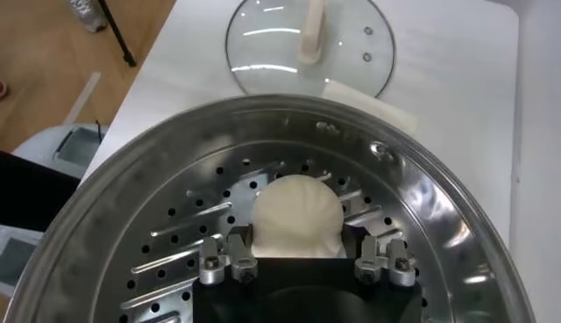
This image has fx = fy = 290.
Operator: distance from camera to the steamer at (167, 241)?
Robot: 0.242 metres
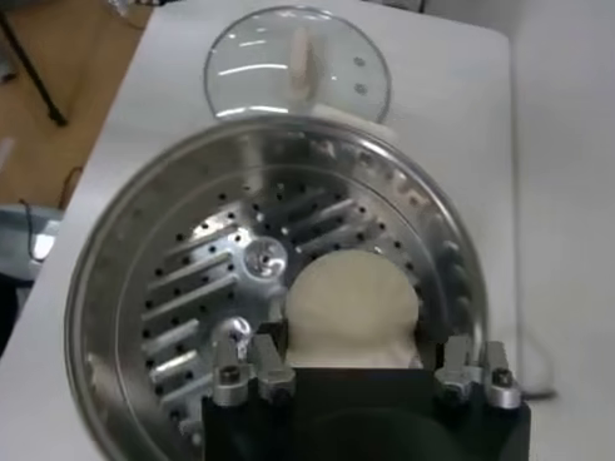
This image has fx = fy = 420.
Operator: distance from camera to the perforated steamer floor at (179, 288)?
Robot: 0.364 metres
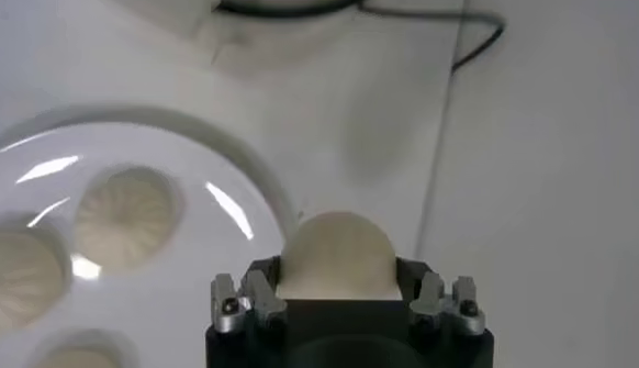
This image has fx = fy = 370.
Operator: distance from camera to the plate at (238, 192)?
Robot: 0.358 metres
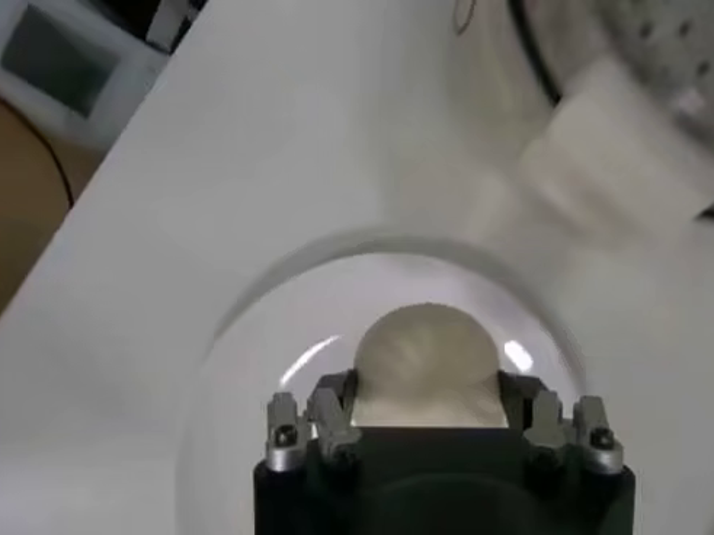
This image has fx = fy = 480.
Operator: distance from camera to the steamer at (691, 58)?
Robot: 0.258 metres
